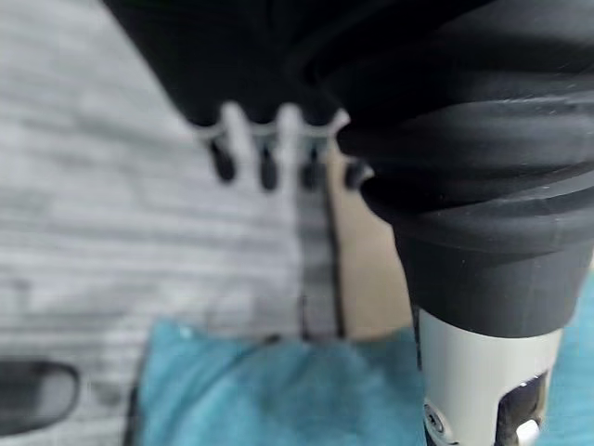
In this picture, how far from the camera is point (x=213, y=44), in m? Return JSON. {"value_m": 0.087}
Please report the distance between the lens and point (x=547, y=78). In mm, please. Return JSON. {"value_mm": 58}
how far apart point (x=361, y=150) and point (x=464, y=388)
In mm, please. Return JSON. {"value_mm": 93}
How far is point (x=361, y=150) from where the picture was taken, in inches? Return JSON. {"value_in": 3.1}
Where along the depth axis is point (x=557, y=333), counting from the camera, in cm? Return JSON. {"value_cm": 9.5}
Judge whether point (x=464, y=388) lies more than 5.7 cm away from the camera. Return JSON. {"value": true}
